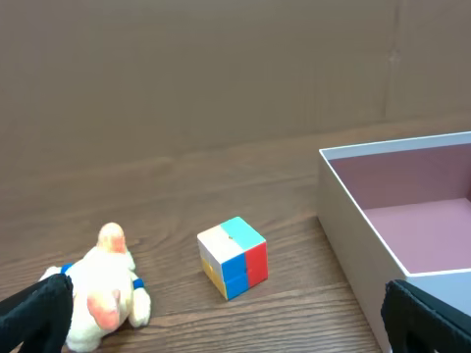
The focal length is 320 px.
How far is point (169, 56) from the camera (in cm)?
52.8
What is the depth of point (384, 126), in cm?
61.6
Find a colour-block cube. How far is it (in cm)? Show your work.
Location: (232, 244)
Opposite edges: (217, 225), (252, 286)
Size in pixels = sqrt((252 - 217)^2 + (286 - 225)^2) = 70 px
True size: about 6.6 cm
Depth = focal length * true size / size in pixels = 320 * 6.6 / 70 = 30.2 cm
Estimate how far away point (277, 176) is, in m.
0.49
